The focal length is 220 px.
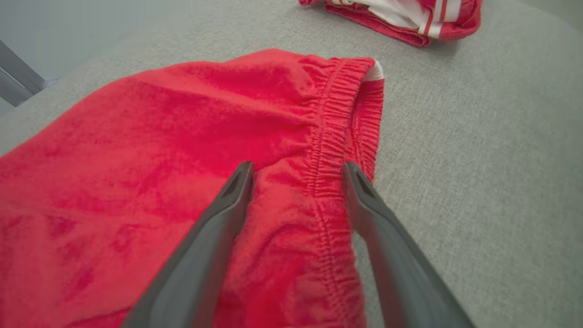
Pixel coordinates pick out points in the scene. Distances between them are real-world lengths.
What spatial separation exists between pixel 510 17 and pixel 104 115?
39.5 centimetres

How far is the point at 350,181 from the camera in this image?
8.9 cm

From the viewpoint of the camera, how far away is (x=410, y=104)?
15.9cm

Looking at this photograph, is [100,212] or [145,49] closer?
[100,212]

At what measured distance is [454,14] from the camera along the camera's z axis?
163 mm

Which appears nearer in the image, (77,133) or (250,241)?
(250,241)

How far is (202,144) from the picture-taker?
11.4 cm

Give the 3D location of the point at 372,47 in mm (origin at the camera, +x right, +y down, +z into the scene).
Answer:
(72, -97, 194)

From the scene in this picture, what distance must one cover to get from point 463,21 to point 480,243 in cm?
16.2

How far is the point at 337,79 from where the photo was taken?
0.388ft

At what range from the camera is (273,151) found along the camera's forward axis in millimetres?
108

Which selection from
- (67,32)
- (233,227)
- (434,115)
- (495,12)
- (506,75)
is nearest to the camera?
(233,227)

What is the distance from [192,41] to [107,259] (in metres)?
0.203

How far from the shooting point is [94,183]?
0.103 meters

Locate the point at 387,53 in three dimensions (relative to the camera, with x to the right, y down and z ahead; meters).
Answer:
(0.084, -0.090, 0.190)

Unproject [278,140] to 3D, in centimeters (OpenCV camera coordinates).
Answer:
(-0.6, -0.8, 10.9)

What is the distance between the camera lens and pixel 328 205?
0.095 m

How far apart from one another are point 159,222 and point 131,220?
1.3 centimetres

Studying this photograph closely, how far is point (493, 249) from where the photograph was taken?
111mm

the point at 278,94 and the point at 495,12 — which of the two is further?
the point at 495,12

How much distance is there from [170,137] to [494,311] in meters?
0.180

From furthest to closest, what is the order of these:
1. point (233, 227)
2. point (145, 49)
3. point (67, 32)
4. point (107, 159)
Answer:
point (67, 32)
point (145, 49)
point (107, 159)
point (233, 227)

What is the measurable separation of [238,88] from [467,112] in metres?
0.160
